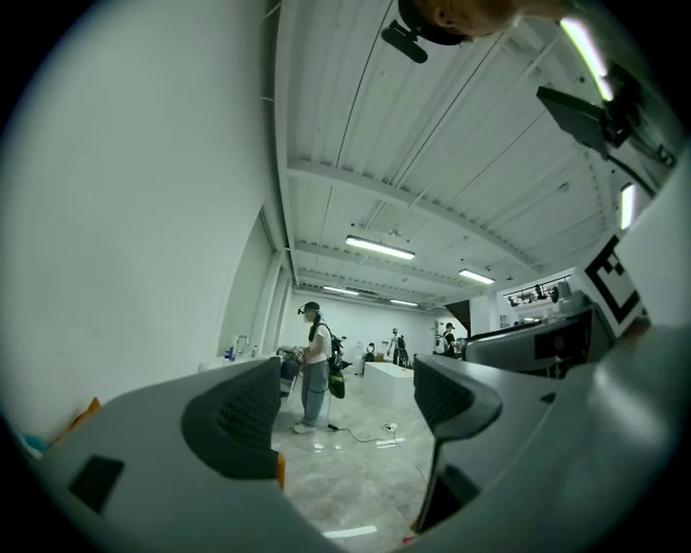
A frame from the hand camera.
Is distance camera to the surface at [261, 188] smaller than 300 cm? yes
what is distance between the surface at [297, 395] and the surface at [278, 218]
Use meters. About 2.865 m apart.
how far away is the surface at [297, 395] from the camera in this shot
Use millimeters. It's roughly 2354 mm from the lens.
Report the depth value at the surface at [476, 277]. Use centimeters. Looks like 281.6 cm.
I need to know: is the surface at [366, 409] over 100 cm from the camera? yes
